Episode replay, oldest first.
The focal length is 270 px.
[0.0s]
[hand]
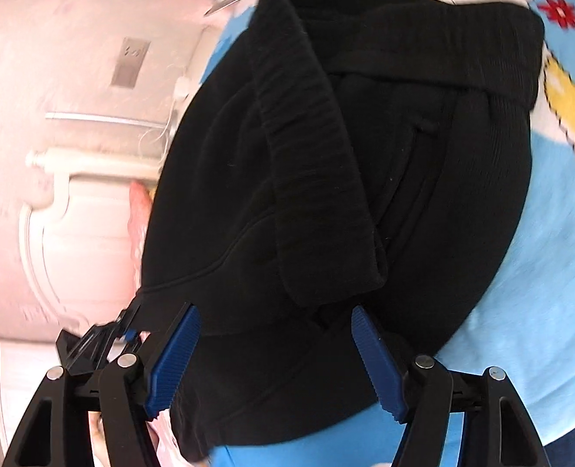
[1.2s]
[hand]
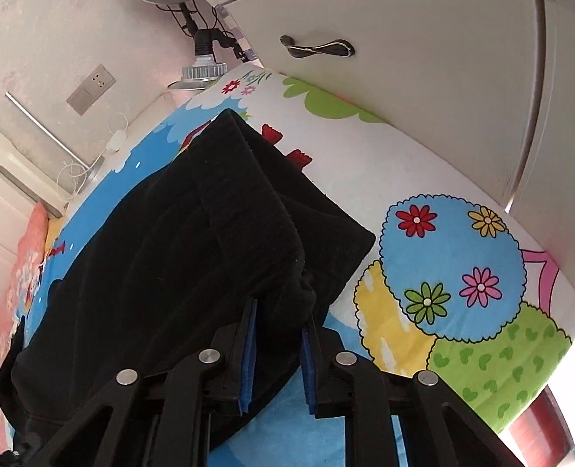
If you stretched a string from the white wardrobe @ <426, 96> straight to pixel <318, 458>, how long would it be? Going straight from the white wardrobe @ <426, 96> to pixel <318, 458> covers 0.215 m.
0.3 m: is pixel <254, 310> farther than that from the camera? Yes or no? No
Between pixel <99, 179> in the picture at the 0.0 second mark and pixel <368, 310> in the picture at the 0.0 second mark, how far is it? The distance of pixel <368, 310> in the picture at the 0.0 second mark from pixel <99, 179> in the picture at the 0.0 second mark is about 1.039 m.
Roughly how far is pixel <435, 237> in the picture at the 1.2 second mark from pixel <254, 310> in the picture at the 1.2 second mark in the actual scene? The distance separating pixel <435, 237> in the picture at the 1.2 second mark and pixel <254, 310> in the picture at the 1.2 second mark is roughly 0.107 m.
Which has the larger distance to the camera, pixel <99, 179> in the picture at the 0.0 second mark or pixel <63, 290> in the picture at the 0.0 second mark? Between pixel <99, 179> in the picture at the 0.0 second mark and pixel <63, 290> in the picture at the 0.0 second mark, the object deeper in the scene is pixel <63, 290> in the picture at the 0.0 second mark.
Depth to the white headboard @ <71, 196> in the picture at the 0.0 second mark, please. The white headboard @ <71, 196> in the picture at the 0.0 second mark is at a depth of 0.775 m.
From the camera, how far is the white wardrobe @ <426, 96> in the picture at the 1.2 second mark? The range from the camera to the white wardrobe @ <426, 96> in the picture at the 1.2 second mark is 0.135 m.
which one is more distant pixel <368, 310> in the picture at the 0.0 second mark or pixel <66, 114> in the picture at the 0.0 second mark Of pixel <368, 310> in the picture at the 0.0 second mark and pixel <66, 114> in the picture at the 0.0 second mark, the one farther from the camera is pixel <66, 114> in the picture at the 0.0 second mark.
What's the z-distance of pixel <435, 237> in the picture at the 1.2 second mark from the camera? Relative to the camera, pixel <435, 237> in the picture at the 1.2 second mark sits at a depth of 0.137 m.
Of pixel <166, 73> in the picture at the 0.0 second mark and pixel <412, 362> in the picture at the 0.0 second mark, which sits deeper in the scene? Of pixel <166, 73> in the picture at the 0.0 second mark and pixel <412, 362> in the picture at the 0.0 second mark, the one with the larger depth is pixel <166, 73> in the picture at the 0.0 second mark.
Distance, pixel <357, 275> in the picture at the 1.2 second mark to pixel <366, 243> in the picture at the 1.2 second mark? Pixel <366, 243> in the picture at the 1.2 second mark lies at a distance from pixel <357, 275> in the picture at the 1.2 second mark of about 0.019 m.
